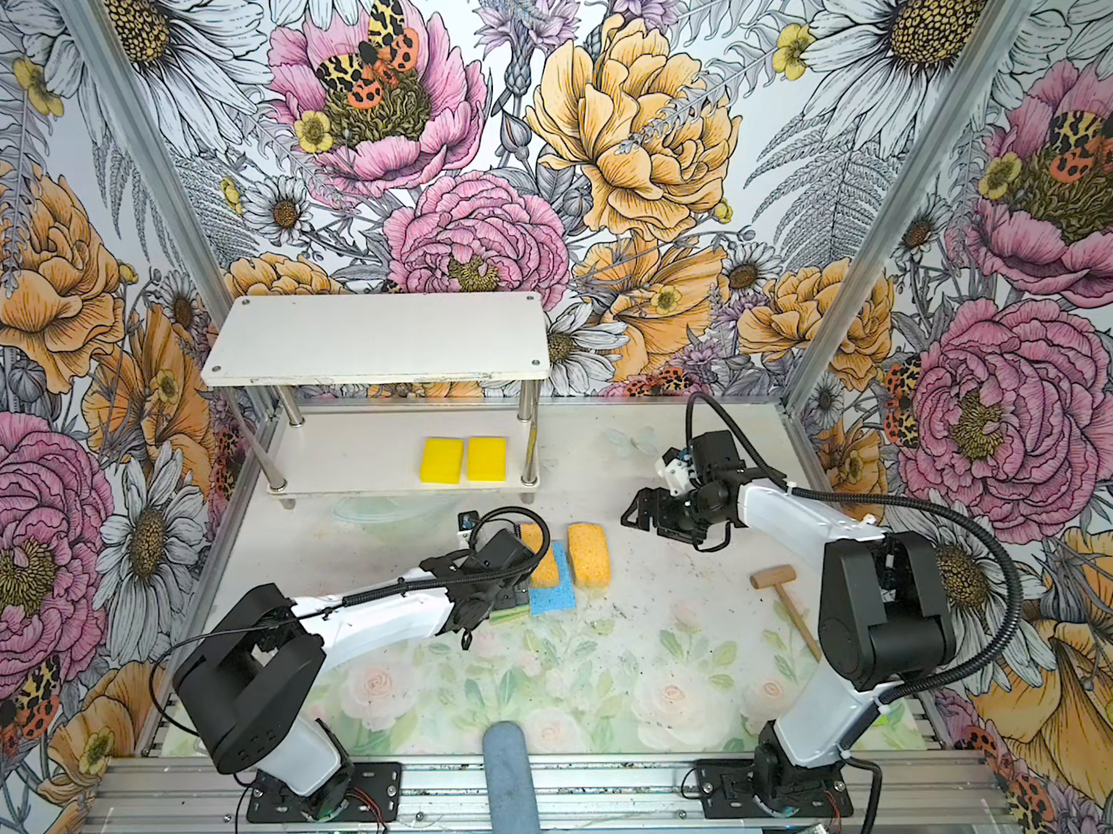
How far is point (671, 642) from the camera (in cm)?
89.1
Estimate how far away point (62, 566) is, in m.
0.700
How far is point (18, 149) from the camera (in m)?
0.642
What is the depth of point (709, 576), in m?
0.968
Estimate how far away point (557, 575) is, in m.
0.910
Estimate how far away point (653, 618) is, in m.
0.927
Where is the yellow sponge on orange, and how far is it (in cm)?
(441, 457), 104.2 cm
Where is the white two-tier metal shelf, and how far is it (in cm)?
(326, 392), 128.1 cm
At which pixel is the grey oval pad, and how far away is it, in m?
(512, 800), 0.717 m
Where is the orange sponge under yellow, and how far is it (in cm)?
(588, 543), 97.7 cm
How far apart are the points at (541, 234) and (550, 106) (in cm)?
20.2
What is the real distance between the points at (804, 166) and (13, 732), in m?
1.341
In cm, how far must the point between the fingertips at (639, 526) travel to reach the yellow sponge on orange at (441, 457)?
38.2
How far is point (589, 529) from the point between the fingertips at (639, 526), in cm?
9.0
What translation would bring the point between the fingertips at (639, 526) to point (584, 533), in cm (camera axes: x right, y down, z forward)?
-9.0, 1.8, 3.5
